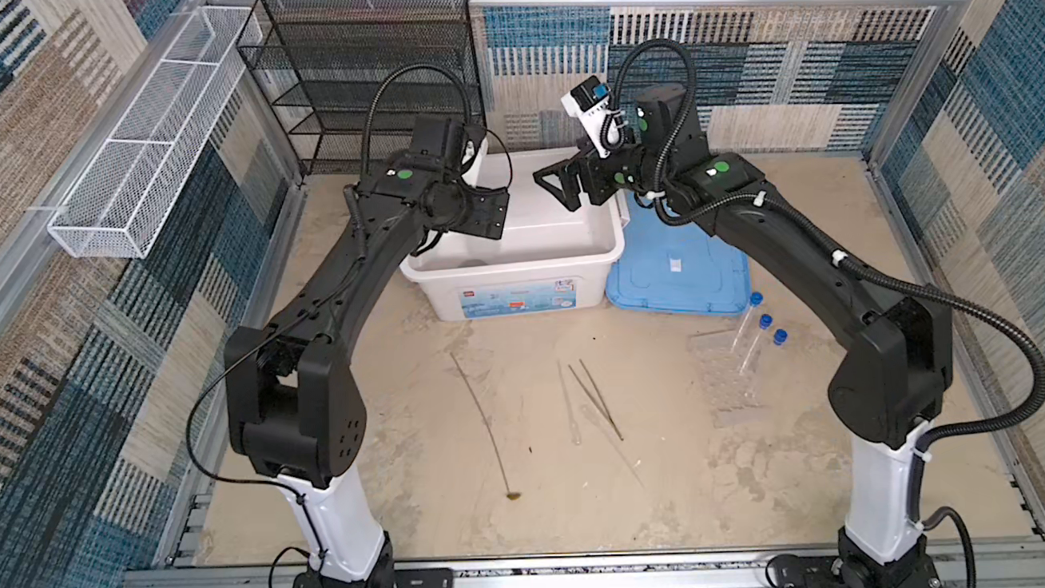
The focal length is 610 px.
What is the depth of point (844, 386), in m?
0.543
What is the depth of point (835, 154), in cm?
127.7
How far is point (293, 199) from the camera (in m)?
1.231
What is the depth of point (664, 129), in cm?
66.5
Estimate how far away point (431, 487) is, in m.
0.832
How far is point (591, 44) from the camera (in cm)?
108.4
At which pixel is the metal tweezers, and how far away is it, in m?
(605, 411), 0.901 m
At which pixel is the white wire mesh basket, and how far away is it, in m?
(122, 208), 0.711 m
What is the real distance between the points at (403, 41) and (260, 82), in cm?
28.4
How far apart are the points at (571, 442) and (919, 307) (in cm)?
52.5
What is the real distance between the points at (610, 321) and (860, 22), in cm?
67.8
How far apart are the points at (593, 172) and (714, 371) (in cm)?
39.3
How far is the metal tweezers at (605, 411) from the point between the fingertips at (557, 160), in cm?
37.9
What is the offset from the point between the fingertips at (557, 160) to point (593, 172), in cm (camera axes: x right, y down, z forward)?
4.5, 2.5, -9.7
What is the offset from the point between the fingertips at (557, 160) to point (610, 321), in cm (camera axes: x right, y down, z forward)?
8.6, 25.0, 16.6
